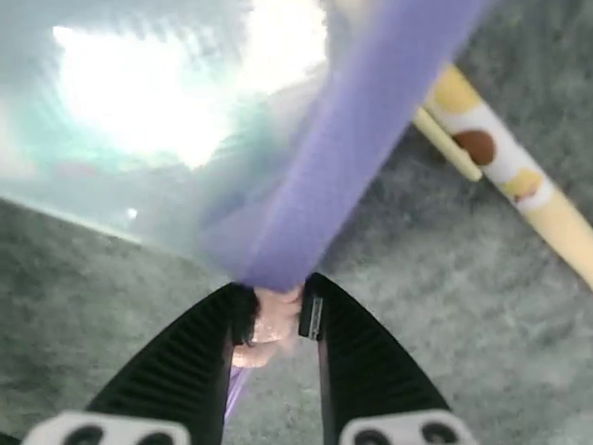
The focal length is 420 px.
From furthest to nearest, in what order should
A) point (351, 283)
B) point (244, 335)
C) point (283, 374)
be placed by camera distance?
1. point (283, 374)
2. point (351, 283)
3. point (244, 335)

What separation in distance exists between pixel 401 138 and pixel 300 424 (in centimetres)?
12.5

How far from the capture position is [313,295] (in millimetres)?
119

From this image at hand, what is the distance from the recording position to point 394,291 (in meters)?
0.14

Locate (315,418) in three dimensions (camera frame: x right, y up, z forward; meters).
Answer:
(0.008, -0.079, 0.172)

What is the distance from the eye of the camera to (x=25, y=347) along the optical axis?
0.465 feet

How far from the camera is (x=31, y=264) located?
4.87 inches

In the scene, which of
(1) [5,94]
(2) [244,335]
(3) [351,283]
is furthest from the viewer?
(3) [351,283]

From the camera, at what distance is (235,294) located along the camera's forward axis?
4.73 inches

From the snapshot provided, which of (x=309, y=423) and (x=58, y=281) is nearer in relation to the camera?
(x=58, y=281)

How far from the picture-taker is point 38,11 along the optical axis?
0.280 feet

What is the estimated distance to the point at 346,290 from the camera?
136 mm

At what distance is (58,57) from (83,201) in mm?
36

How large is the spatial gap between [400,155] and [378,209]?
1.7 centimetres

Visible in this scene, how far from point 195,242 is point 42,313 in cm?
5.6

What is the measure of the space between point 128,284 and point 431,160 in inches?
3.78

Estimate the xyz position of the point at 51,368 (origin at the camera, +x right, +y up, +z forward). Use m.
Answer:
(-0.084, -0.050, 0.148)

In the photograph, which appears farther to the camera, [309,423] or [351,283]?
[309,423]

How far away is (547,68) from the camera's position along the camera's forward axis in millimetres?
103

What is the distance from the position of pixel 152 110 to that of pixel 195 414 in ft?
0.21

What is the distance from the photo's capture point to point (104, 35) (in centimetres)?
8.6

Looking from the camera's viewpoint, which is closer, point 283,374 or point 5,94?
point 5,94

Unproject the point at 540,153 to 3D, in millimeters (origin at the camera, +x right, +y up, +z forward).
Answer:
(67, 19, 115)
